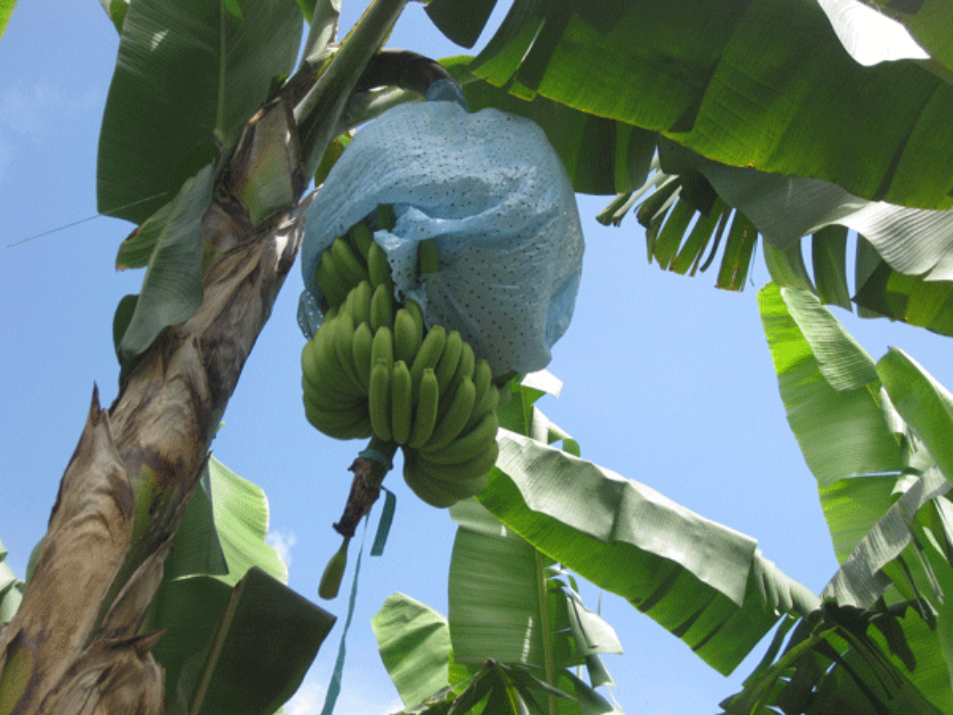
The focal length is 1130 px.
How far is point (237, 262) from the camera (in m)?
2.44
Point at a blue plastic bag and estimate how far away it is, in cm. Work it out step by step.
Pixel: (467, 226)
Edges: (353, 143), (572, 312)
Apparent span = √((572 - 353)² + (312 - 143)²) = 277 px
Actual span ≈ 56.7 cm
Depth = focal length × actual span / apparent span = 1130 × 56.7 / 277 = 231.3 cm
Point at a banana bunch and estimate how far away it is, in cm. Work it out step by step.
Pixel: (397, 375)
Edges: (324, 251), (470, 493)
Apparent span = √((470 - 324)² + (493 - 251)²) = 283 px
Actual span ≈ 56.3 cm
Depth = focal length × actual span / apparent span = 1130 × 56.3 / 283 = 224.8 cm
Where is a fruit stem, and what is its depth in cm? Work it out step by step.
Pixel: (366, 483)
Edges: (343, 536), (383, 440)
Apparent span = √((383 - 343)² + (536 - 440)²) = 104 px
Actual span ≈ 19.9 cm
Depth = focal length × actual span / apparent span = 1130 × 19.9 / 104 = 216.2 cm
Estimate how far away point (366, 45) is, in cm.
272.1
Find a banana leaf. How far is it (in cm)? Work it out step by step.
Pixel: (644, 550)
Edges: (497, 467), (774, 623)
Apparent span = √((774 - 497)² + (623 - 467)²) = 318 px
Actual span ≈ 104.1 cm
Depth = focal length × actual span / apparent span = 1130 × 104.1 / 318 = 369.9 cm
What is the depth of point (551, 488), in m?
3.65
